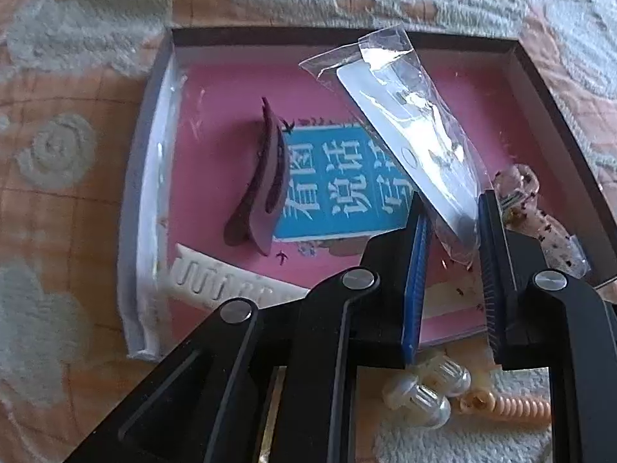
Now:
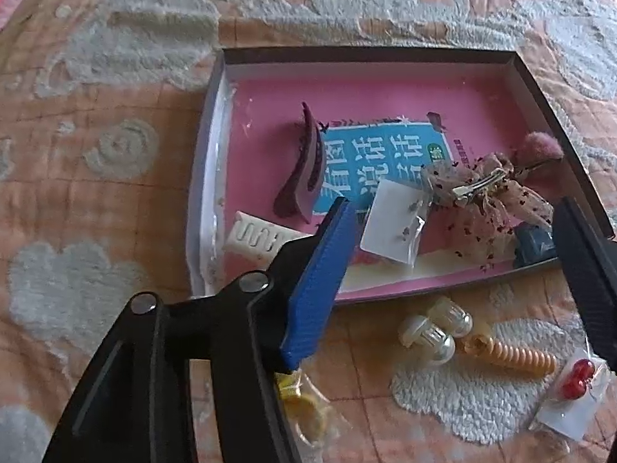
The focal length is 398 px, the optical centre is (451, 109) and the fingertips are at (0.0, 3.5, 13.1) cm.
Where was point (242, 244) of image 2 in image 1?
[182, 289]
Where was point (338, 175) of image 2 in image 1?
[304, 189]
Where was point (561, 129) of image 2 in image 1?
[570, 133]
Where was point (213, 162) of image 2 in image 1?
[155, 170]
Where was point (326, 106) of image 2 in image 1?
[292, 100]
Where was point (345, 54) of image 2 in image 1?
[316, 36]
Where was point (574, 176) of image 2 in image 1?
[584, 189]
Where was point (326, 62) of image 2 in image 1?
[294, 45]
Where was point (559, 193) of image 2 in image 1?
[566, 209]
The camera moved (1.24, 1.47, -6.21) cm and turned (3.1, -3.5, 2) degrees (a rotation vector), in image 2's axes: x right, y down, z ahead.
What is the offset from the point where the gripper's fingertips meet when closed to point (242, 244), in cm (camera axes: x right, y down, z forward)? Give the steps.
Match in image 1: (182, 289)
Lens distortion: too large to triangulate
Depth by eye ≈ 20.5 cm
Right of the camera ≈ -12.6 cm
Down from the camera ≈ 8.1 cm
Offset = (right, down, depth) - fingertips = (-12.6, 8.1, 20.5) - (0.0, 3.5, 13.1) = (-12.6, 4.6, 7.4) cm
Between the fingers? no
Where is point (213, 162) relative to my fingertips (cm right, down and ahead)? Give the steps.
Match in image 1: (155, 170)
Lens distortion: too large to triangulate
Depth by eye ≈ 26.5 cm
Right of the camera ≈ -18.3 cm
Down from the camera ≈ 4.1 cm
Offset = (right, down, depth) - fingertips = (-18.3, 4.1, 26.5) - (0.0, 3.5, 13.1) = (-18.3, 0.6, 13.4) cm
Between the fingers? no
